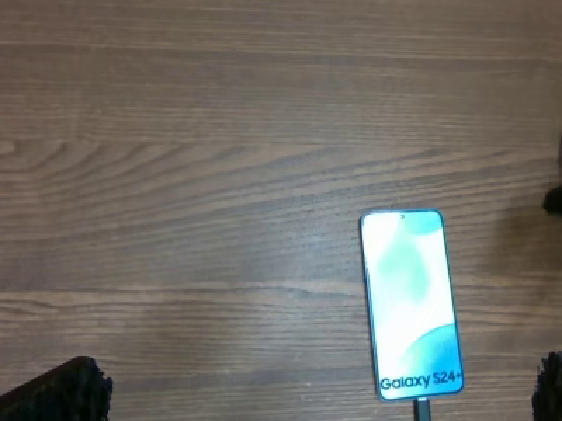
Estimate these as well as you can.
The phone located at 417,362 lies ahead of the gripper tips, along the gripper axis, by 21.9 cm.
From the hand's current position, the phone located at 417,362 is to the right.
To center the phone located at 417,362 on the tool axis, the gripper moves 7.6 cm right and 20.0 cm down.
